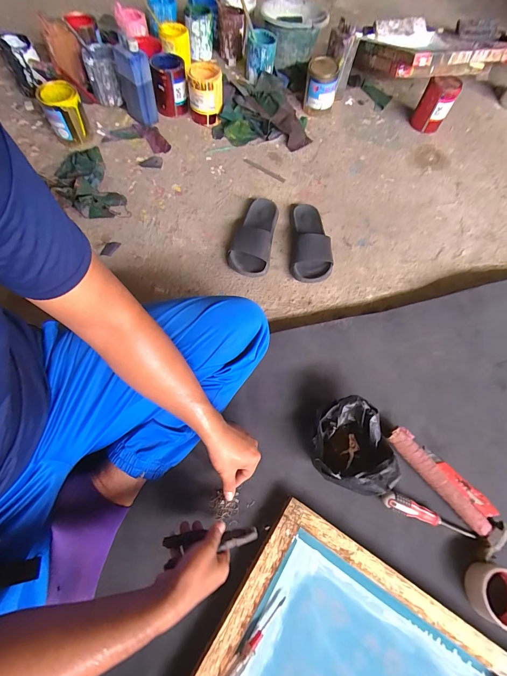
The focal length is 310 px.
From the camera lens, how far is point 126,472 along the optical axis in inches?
20.80

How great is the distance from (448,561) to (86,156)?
1.25 m

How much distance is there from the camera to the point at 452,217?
0.96 m

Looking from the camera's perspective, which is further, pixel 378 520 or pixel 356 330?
pixel 356 330

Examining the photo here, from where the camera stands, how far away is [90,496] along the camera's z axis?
504 millimetres

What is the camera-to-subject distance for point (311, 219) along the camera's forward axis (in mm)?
884

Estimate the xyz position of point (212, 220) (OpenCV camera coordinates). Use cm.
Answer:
(-11.7, -33.4, 87.2)

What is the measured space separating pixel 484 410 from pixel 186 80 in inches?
47.18

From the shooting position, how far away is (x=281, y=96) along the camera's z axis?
40.33 inches

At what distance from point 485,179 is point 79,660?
1.47m

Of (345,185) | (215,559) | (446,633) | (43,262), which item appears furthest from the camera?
(345,185)

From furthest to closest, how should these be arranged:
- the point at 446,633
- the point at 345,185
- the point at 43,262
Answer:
the point at 345,185, the point at 446,633, the point at 43,262

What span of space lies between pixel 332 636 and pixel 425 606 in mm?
161

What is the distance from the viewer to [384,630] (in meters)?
0.51

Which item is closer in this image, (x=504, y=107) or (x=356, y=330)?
(x=356, y=330)

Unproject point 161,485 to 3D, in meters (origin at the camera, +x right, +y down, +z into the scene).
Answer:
(-0.176, 0.283, 0.589)

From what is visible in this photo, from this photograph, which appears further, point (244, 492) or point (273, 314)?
point (273, 314)

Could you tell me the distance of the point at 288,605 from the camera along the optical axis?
20.44 inches

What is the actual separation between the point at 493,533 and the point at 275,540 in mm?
403

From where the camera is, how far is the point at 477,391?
70.4 centimetres

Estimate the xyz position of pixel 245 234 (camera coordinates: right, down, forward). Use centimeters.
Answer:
(-2.0, -26.9, 80.1)

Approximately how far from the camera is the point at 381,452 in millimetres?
612

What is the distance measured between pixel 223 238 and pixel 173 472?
606 mm
